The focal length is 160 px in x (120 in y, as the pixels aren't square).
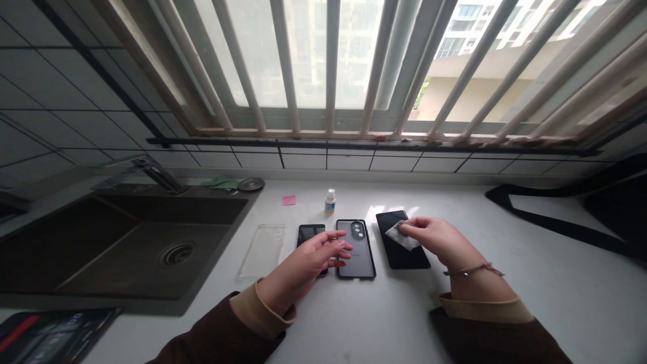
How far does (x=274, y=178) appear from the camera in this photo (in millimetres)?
577

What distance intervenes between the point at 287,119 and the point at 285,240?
427 millimetres

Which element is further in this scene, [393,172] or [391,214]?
[393,172]

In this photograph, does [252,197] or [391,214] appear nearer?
[391,214]

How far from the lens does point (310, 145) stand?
0.496m

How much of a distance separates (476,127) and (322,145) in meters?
0.434

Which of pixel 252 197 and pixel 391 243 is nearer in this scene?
pixel 391 243

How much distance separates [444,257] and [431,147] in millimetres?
399

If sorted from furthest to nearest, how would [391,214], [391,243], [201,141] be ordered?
[201,141], [391,214], [391,243]

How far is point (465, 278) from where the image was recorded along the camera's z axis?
0.231 m

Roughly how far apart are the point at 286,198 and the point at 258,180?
0.154m

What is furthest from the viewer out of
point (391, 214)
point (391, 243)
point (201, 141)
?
point (201, 141)

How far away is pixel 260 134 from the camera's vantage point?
0.482 metres

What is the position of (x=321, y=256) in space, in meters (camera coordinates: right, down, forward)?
(-0.011, 0.147, 0.244)

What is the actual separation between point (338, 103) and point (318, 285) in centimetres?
65.9

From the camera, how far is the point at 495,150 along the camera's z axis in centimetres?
49.1

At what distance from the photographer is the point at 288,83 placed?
38.4cm

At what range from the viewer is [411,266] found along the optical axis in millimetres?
312

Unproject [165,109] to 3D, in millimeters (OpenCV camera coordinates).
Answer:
(-421, -254, 419)

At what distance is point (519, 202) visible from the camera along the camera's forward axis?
47.8 centimetres

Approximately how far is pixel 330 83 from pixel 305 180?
0.371 metres

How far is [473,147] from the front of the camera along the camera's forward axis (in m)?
0.482

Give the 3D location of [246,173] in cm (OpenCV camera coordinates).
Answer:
(-30.3, -4.7, 60.0)
